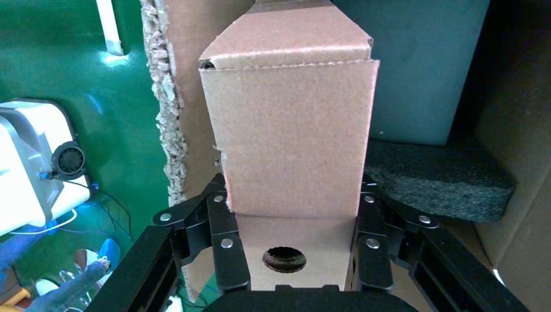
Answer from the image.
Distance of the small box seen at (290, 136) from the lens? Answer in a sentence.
By my estimate, the small box seen at (290, 136) is 10.2 centimeters from the camera.
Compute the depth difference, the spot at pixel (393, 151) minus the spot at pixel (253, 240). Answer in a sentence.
From the viewpoint, the spot at pixel (393, 151) is farther than the spot at pixel (253, 240) by approximately 23.6 centimeters.
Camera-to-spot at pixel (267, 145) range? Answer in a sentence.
The estimated depth of the spot at pixel (267, 145) from the camera is 10.5 centimeters.
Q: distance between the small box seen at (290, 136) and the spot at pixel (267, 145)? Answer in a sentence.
The real-world distance between the small box seen at (290, 136) and the spot at pixel (267, 145) is approximately 0.9 centimeters.
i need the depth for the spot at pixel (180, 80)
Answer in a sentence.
The camera is separated from the spot at pixel (180, 80) by 19.0 centimeters.
